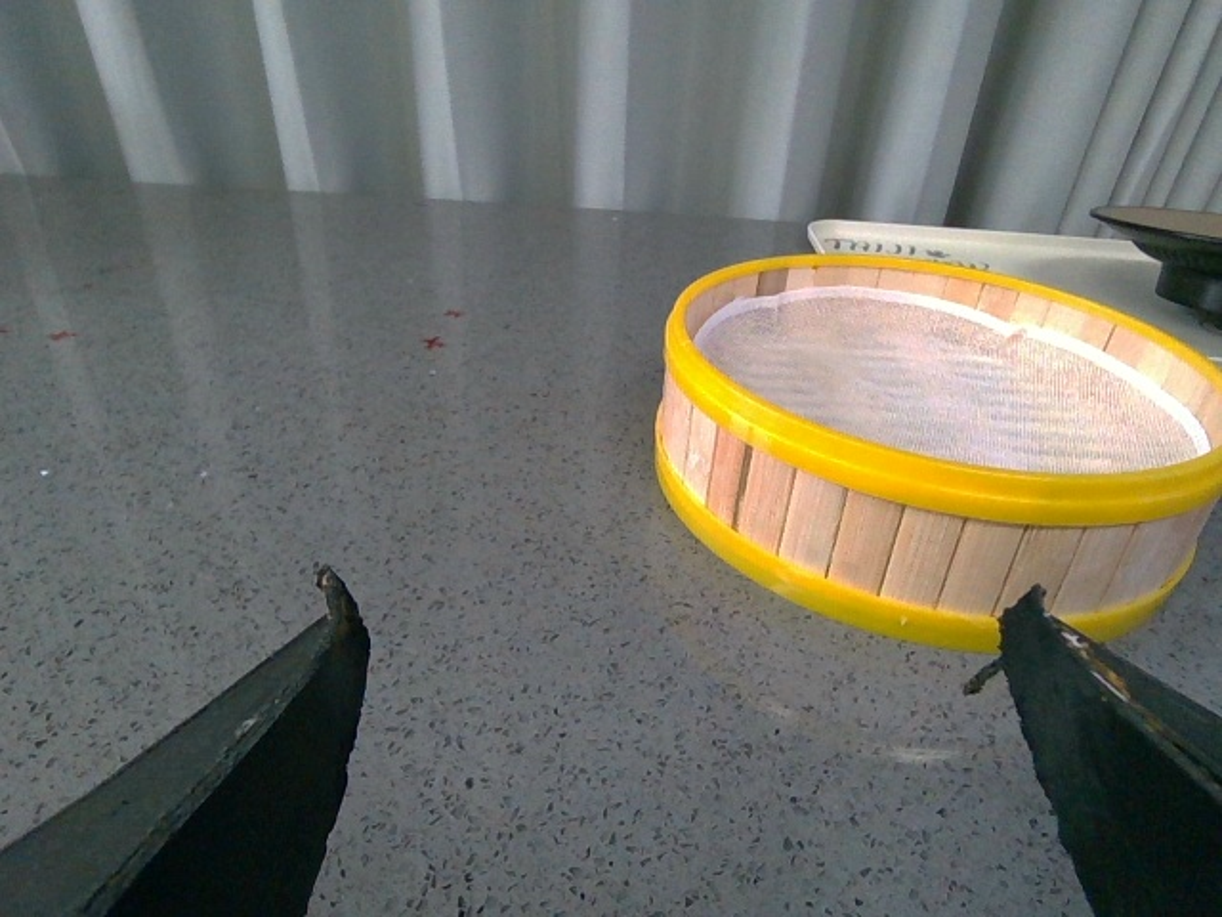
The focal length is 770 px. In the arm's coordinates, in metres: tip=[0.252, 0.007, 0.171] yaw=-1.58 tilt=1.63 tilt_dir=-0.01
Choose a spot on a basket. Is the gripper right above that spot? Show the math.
Basket: at (905, 543)
Where the gripper would land: below the picture
Gap right in the picture ≈ 0.084 m
Gap up in the picture ≈ 0.117 m
Picture right, in the arm's axes = (cos(yaw), sin(yaw)) = (cos(-1.58), sin(-1.58)) = (-0.009, -1.000)
Picture up, in the arm's axes = (-sin(yaw), cos(yaw)) = (1.000, -0.009)
Move = gap right · picture right + gap up · picture up = 0.084 · (-0.009, -1.000) + 0.117 · (1.000, -0.009) = (0.116, -0.085) m
Target = tip + move = (0.252, 0.007) + (0.116, -0.085) = (0.368, -0.078) m
Length of the move = √(0.116² + (-0.085)²) = 0.144 m
Lined up (within 0.02 m)? 0.144 ≥ 0.02, so no
